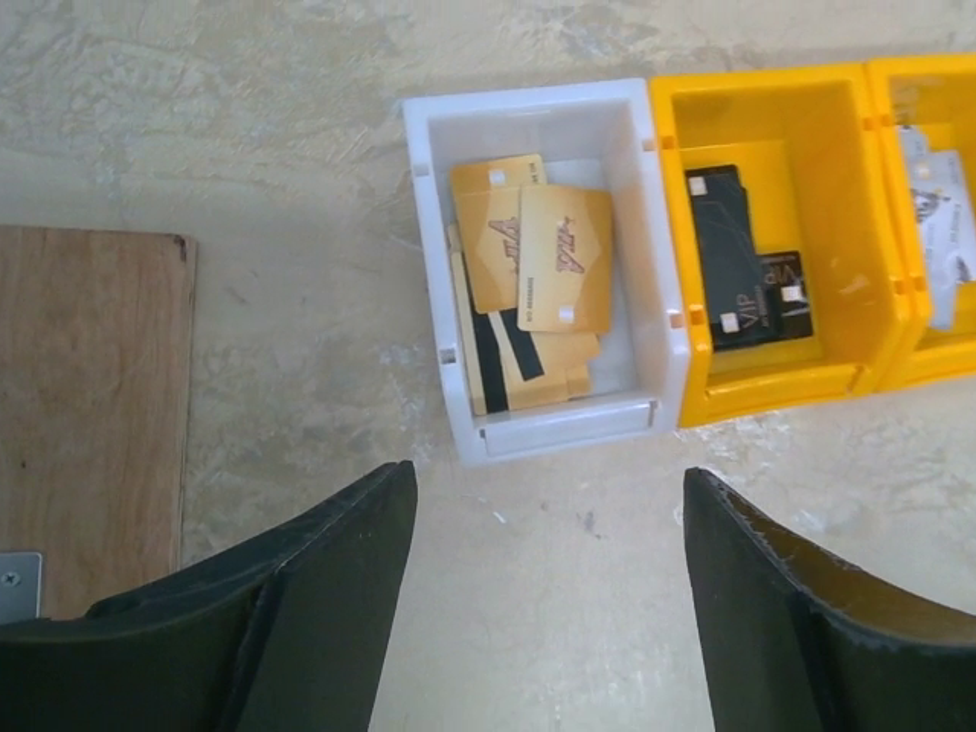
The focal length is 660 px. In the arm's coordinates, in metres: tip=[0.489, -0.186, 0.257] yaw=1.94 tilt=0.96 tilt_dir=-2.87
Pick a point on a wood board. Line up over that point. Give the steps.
Wood board: at (57, 304)
Going straight down, the gripper lands at: (511, 458)
Gap right in the image ≈ -0.239 m
Gap up in the image ≈ 0.080 m
Image right, in the arm's axes = (cos(yaw), sin(yaw)) = (cos(1.94), sin(1.94)) = (-0.361, 0.933)
Image up, in the arm's axes = (-sin(yaw), cos(yaw)) = (-0.933, -0.361)
Move = gap right × image right + gap up × image up = -0.239 × (-0.361, 0.933) + 0.080 × (-0.933, -0.361) = (0.012, -0.252) m
Goal = tip + move = (0.489, -0.186) + (0.012, -0.252) = (0.501, -0.438) m
Distance to move = √(0.012² + (-0.252)²) = 0.252 m
Lined up to begin with (within 0.02 m)? 0.252 ≥ 0.02, so no
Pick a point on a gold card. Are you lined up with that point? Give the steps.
Gold card: at (565, 217)
Going straight down, the gripper lands at: (511, 458)
Gap right in the image ≈ 0.030 m
Gap up in the image ≈ 0.138 m
Image right, in the arm's axes = (cos(yaw), sin(yaw)) = (cos(1.94), sin(1.94)) = (-0.361, 0.933)
Image up, in the arm's axes = (-sin(yaw), cos(yaw)) = (-0.933, -0.361)
Move = gap right × image right + gap up × image up = 0.030 × (-0.361, 0.933) + 0.138 × (-0.933, -0.361) = (-0.140, -0.022) m
Goal = tip + move = (0.489, -0.186) + (-0.140, -0.022) = (0.349, -0.208) m
Distance to move = √((-0.140)² + (-0.022)²) = 0.142 m
Lined up (within 0.02 m)? 0.142 ≥ 0.02, so no
